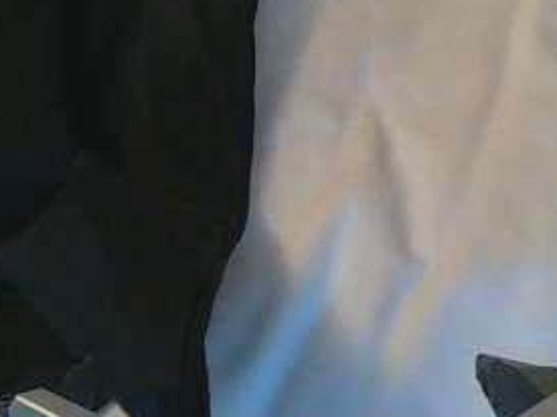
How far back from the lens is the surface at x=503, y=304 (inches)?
The surface at x=503, y=304 sits about 10.6 inches away.

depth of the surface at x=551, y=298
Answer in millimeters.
Looks like 266 millimeters.

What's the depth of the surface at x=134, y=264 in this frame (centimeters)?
I'd say 26.9 centimeters.

